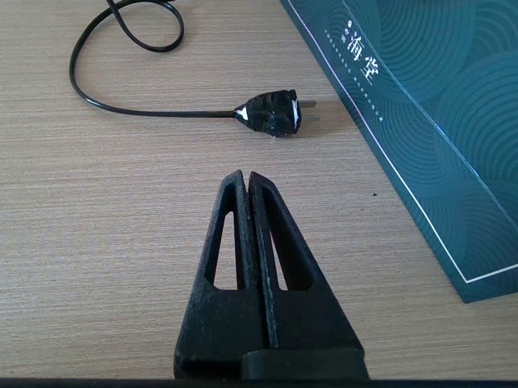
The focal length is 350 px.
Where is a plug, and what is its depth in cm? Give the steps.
Position in the image: (270, 113)
Endpoints: (272, 92), (280, 136)
Size in pixels = sqrt((280 - 272)^2 + (136 - 92)^2) = 45 px
Real size ≈ 2.9 cm
Distance = focal length * real size / size in pixels = 350 * 2.9 / 45 = 22.6 cm
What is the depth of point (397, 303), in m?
0.204
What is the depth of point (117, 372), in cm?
17.9
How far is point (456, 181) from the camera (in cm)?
18.8
